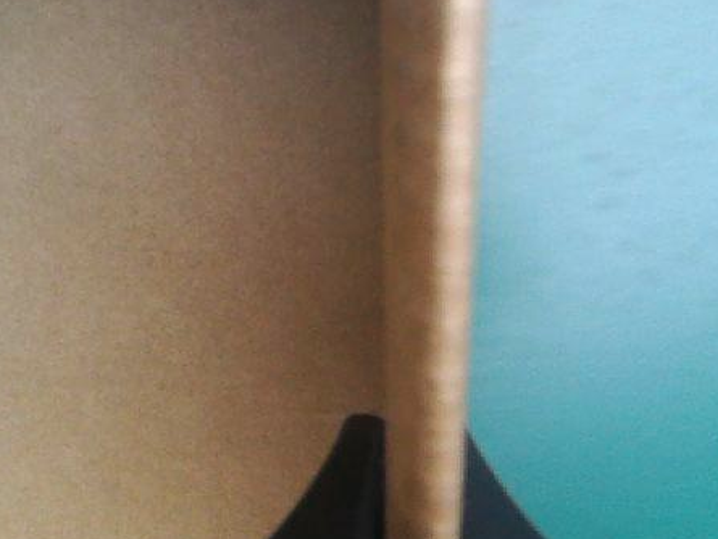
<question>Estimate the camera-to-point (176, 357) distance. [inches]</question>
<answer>6.9 inches</answer>
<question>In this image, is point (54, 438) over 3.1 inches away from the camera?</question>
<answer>yes</answer>
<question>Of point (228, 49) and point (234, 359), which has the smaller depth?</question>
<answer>point (228, 49)</answer>
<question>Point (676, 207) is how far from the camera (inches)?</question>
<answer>7.7 inches</answer>
